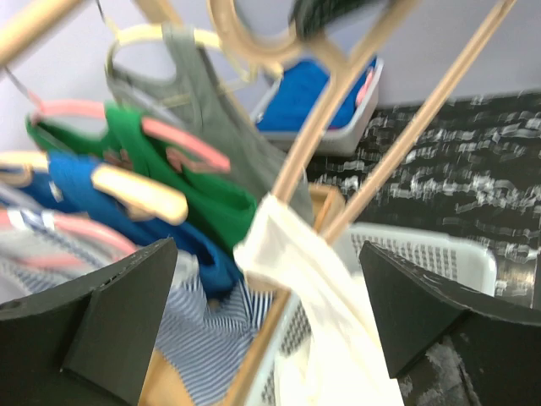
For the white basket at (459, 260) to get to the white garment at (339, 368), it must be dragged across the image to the left.
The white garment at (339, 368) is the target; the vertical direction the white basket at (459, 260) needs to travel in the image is down.
